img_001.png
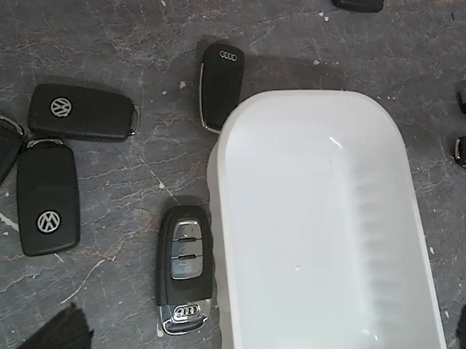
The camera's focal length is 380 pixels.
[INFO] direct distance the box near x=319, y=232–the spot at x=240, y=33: 18.3 centimeters
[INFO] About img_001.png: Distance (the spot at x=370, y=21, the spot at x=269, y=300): 29.6 centimeters
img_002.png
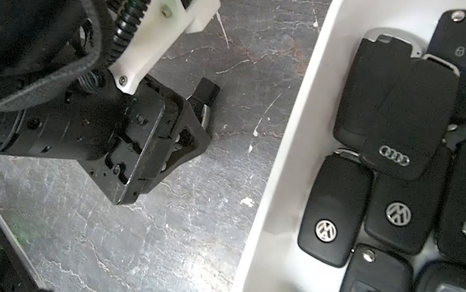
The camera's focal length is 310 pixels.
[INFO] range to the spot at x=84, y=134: 16.6 centimeters
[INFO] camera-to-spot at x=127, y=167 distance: 18.1 centimeters
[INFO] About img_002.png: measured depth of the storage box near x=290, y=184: 19.6 centimeters
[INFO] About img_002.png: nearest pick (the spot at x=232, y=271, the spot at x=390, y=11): the spot at x=390, y=11
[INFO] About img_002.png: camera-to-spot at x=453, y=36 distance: 19.5 centimeters
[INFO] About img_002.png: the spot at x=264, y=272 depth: 19.4 centimeters
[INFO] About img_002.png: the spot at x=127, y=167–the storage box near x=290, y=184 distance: 9.8 centimeters
